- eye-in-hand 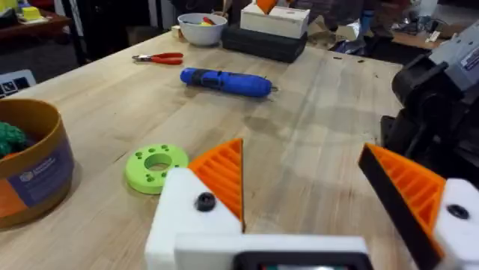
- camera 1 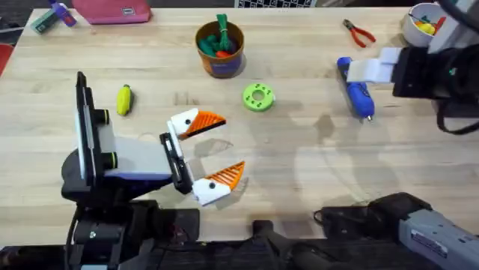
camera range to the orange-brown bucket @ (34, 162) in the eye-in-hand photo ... 0.28 m.
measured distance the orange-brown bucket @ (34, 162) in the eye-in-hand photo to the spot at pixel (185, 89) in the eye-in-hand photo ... 0.37 m.
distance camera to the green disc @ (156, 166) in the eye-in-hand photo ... 0.40 m.
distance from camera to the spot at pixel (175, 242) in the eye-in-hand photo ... 0.10 m.
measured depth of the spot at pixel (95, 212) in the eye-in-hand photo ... 0.34 m.
